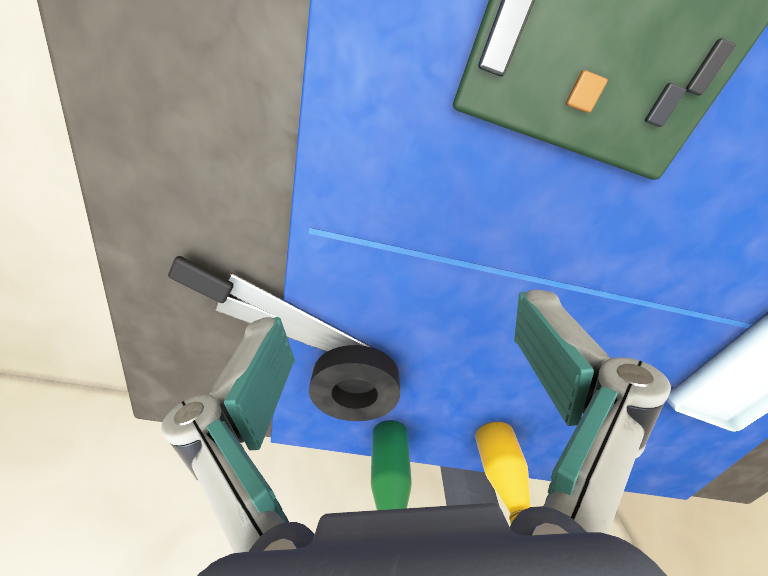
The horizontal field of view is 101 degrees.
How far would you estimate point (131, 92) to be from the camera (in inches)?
10.30

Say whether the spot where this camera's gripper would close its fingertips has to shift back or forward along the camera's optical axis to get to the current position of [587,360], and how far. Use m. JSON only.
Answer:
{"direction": "back", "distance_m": 0.041}

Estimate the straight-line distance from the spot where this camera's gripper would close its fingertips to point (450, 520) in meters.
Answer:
0.085

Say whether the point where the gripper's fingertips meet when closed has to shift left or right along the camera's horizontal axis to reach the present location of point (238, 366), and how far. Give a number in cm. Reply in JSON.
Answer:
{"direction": "left", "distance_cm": 5.5}

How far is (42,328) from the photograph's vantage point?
129.6 centimetres

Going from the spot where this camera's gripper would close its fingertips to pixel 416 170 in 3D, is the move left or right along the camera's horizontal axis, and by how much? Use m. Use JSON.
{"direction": "right", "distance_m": 0.023}

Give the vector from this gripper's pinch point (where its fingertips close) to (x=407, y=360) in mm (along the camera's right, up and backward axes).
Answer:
(23, -74, -264)

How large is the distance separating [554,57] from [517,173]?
85 millimetres

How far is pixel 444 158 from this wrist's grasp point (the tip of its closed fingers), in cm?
20.2

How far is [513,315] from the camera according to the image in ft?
1.200

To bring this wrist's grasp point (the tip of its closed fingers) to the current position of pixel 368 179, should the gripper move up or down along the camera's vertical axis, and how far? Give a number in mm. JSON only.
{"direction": "up", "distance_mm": 116}

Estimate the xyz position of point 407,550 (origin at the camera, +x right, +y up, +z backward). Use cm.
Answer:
(0.4, -3.9, -4.7)

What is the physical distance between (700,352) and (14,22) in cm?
159.6

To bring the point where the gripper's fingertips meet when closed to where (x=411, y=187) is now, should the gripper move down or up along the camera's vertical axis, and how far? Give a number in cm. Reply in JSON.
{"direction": "up", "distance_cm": 11.0}

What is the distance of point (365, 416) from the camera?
40.8cm

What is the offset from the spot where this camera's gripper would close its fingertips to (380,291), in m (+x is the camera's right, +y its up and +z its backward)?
(-0.011, 0.013, -0.214)

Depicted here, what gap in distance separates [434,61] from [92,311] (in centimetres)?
158.3

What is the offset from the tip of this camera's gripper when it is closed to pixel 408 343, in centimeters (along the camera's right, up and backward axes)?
(2.3, -5.1, -25.1)

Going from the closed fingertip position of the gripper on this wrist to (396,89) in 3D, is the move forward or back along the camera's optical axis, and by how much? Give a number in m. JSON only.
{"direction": "forward", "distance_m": 0.121}

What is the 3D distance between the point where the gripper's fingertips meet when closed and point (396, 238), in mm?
195
